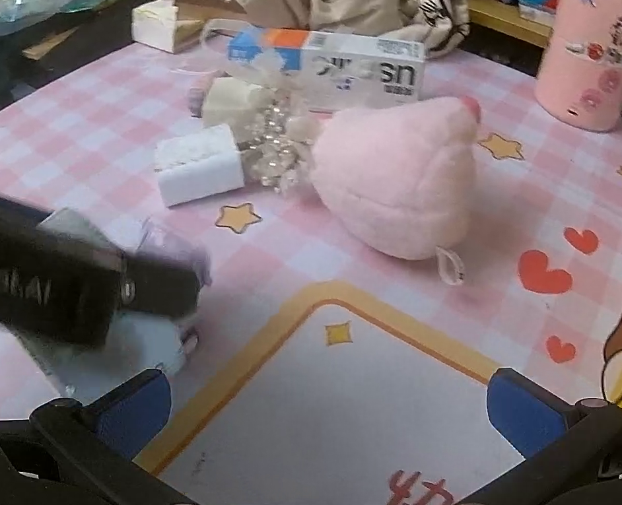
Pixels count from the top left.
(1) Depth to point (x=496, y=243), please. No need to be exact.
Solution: roughly 27 cm
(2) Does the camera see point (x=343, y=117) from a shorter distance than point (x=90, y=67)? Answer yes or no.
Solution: yes
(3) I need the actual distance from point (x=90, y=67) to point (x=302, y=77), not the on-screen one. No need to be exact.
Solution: roughly 25 cm
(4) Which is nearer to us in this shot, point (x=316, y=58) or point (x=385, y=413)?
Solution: point (x=385, y=413)
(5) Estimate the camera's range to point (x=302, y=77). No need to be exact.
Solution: roughly 35 cm
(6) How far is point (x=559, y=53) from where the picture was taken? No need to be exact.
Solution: roughly 35 cm
